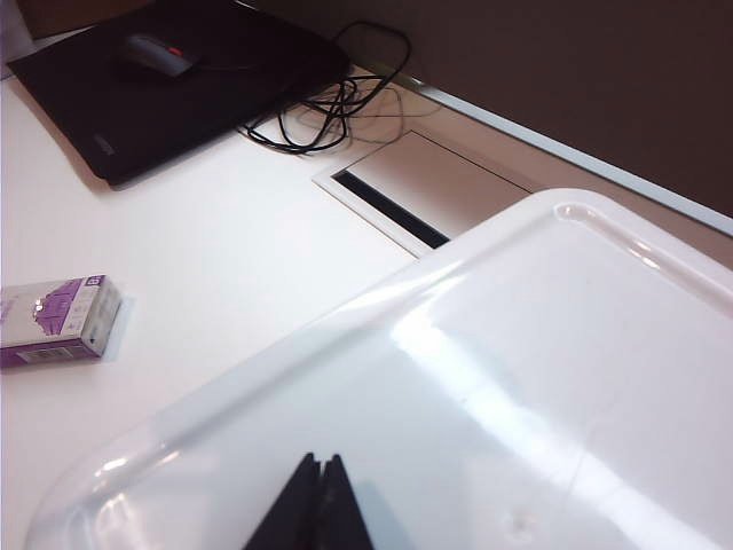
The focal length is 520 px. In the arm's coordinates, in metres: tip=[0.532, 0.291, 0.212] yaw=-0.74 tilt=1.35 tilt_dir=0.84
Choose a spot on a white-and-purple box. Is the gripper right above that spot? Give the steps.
White-and-purple box: at (57, 320)
Going straight down, the gripper lands: below the image
Gap right in the image ≈ -0.205 m
Gap up in the image ≈ 0.169 m
Image right, in the arm's axes = (cos(yaw), sin(yaw)) = (cos(-0.74), sin(-0.74)) = (0.738, -0.674)
Image up, in the arm's axes = (-sin(yaw), cos(yaw)) = (0.674, 0.738)
Move = gap right × image right + gap up × image up = -0.205 × (0.738, -0.674) + 0.169 × (0.674, 0.738) = (-0.037, 0.263) m
Goal = tip + move = (0.532, 0.291) + (-0.037, 0.263) = (0.495, 0.554) m
Length of the move = √((-0.037)² + 0.263²) = 0.266 m
Lined up (within 0.02 m)? 0.266 ≥ 0.02, so no
